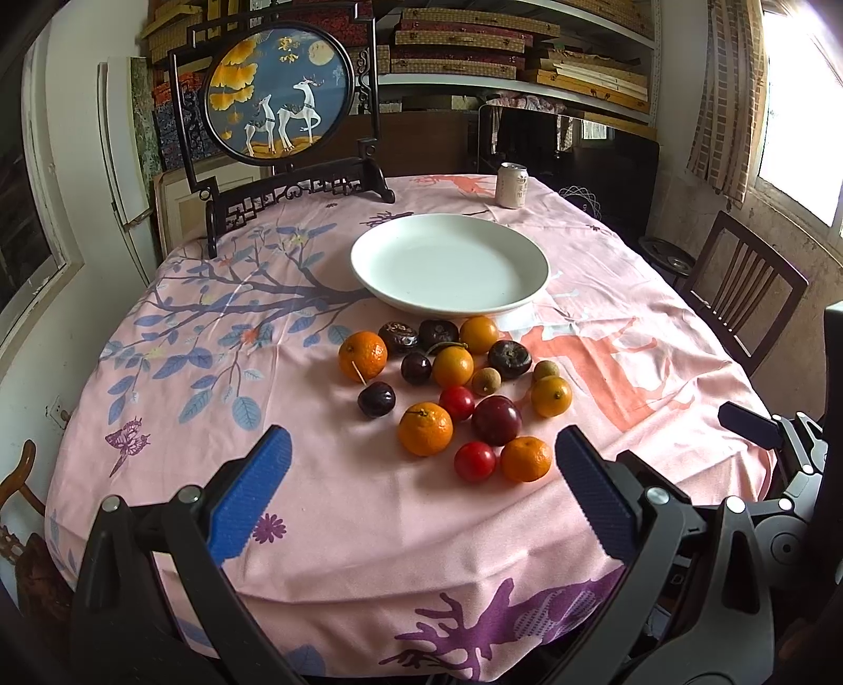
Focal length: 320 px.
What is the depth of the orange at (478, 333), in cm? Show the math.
Real size ~ 3.5 cm
Edge pixels: (464, 321), (492, 345)
Size in pixels = sqrt((492 - 464)**2 + (345 - 321)**2) = 37 px
Depth = focal length * real size / size in pixels = 320 * 3.5 / 37 = 30.3 cm
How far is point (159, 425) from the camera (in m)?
0.235
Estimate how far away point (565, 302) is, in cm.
38.0
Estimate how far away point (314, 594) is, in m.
0.135
